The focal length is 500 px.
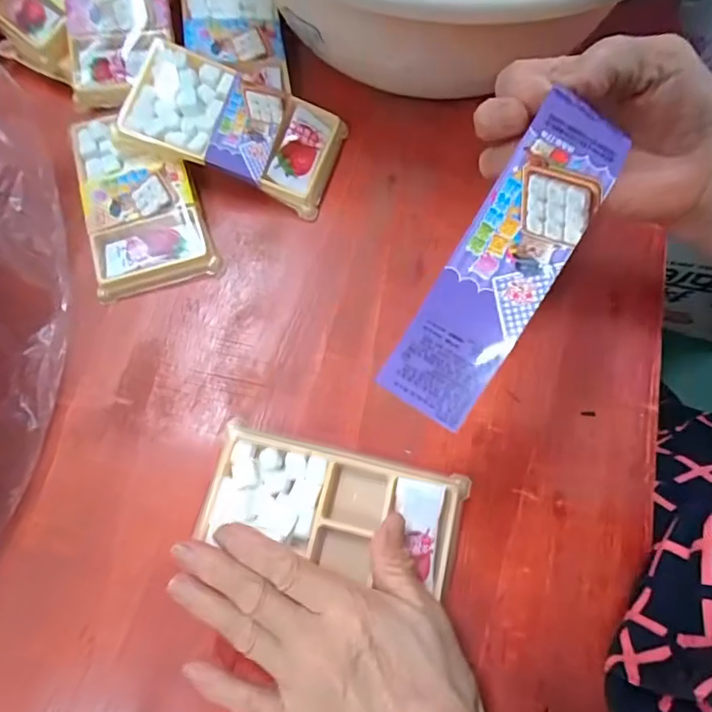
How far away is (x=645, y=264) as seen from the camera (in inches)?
12.24

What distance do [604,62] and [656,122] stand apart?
0.117 ft

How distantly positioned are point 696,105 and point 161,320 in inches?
11.70

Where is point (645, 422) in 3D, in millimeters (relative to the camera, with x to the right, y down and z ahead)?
(166, 38, 289)

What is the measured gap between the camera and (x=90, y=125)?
1.145 feet

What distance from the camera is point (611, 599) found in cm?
26.1

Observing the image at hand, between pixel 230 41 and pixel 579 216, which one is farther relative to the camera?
pixel 230 41

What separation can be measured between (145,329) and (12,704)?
201mm

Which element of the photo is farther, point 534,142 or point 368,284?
point 368,284

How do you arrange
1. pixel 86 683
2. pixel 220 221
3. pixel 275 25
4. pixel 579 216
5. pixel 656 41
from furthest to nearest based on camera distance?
pixel 275 25 → pixel 220 221 → pixel 86 683 → pixel 656 41 → pixel 579 216

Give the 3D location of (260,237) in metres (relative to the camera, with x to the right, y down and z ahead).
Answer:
(-0.063, -0.078, 0.334)

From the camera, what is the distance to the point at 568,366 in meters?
0.303

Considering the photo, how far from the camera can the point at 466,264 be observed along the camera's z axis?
19.3cm

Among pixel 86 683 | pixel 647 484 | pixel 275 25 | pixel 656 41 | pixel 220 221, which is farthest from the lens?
pixel 275 25

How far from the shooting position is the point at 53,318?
31.0 cm

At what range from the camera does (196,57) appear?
0.335m

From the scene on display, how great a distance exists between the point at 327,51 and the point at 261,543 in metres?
0.321

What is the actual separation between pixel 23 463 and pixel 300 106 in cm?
28.2

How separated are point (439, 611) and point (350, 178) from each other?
0.890 ft

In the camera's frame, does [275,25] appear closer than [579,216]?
No

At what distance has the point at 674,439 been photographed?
350 mm

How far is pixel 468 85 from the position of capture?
335 millimetres

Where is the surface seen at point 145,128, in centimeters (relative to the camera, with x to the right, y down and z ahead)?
(-13.5, -14.5, 32.2)
